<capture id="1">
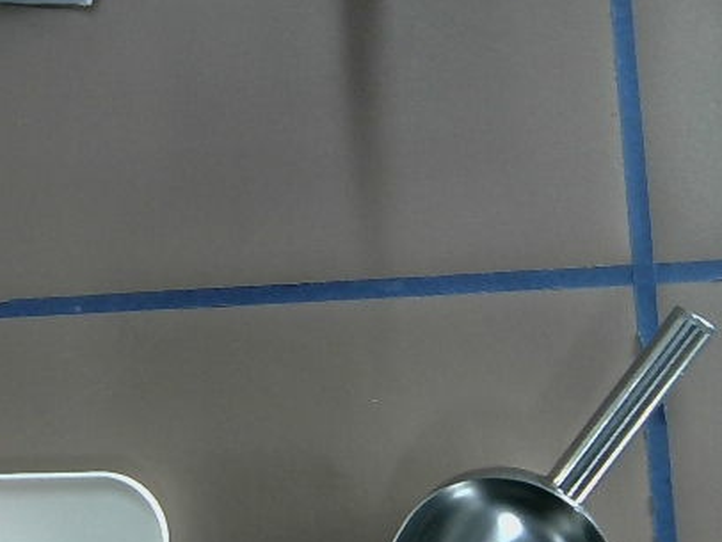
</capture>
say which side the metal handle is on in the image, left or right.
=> Right
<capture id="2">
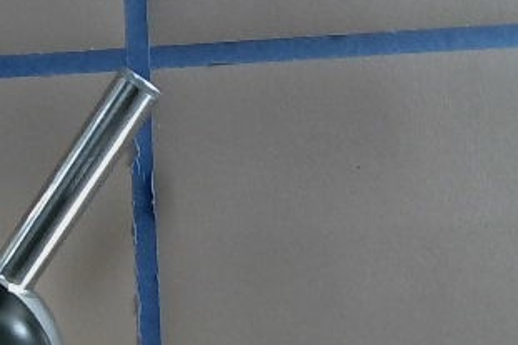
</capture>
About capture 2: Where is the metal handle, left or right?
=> Left
